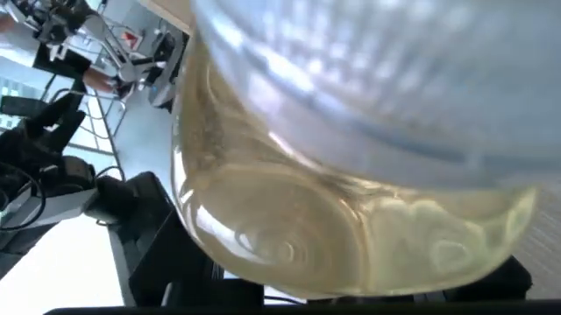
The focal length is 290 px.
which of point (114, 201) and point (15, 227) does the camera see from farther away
point (114, 201)
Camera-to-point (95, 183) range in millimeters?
526
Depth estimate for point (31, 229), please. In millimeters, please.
481
